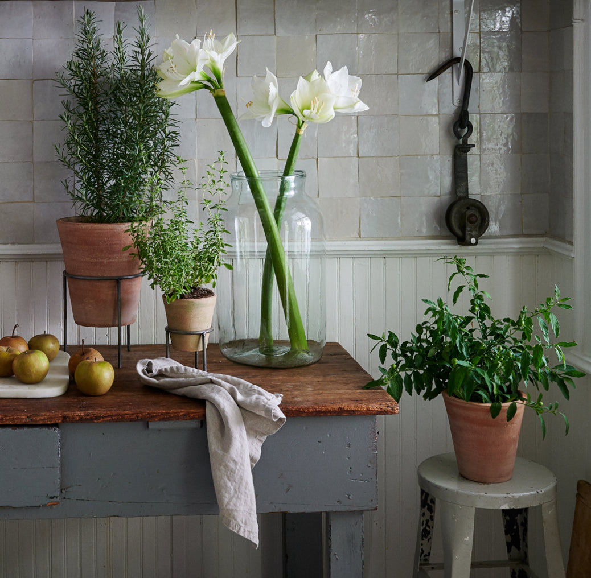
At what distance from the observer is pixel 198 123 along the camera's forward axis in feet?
6.16

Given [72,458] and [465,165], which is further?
[465,165]

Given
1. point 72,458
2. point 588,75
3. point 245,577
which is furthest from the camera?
point 245,577

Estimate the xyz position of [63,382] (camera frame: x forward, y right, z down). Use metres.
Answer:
(1.43, -0.51, 0.20)

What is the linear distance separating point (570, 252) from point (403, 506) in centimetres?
91

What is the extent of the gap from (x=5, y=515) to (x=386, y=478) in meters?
1.12

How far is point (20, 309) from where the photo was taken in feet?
6.25

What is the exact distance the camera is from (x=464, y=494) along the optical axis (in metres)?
1.50

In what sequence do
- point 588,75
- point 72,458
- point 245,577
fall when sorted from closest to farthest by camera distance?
point 72,458, point 588,75, point 245,577

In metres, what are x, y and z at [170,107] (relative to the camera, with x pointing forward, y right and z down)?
(1.82, -0.35, -0.51)

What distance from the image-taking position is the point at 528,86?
1913 millimetres

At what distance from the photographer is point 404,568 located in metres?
2.04

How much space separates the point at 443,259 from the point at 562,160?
17.0 inches

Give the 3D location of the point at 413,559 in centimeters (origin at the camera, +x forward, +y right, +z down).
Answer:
(203, 36, 84)

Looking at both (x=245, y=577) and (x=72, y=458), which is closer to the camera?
(x=72, y=458)

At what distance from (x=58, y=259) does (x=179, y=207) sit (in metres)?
0.43

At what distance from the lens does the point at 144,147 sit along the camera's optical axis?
167 centimetres

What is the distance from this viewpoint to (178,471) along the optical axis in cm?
133

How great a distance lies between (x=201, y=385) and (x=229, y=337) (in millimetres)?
317

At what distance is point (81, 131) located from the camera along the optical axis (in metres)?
1.69

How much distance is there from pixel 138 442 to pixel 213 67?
2.80 ft

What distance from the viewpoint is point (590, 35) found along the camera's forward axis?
1645mm
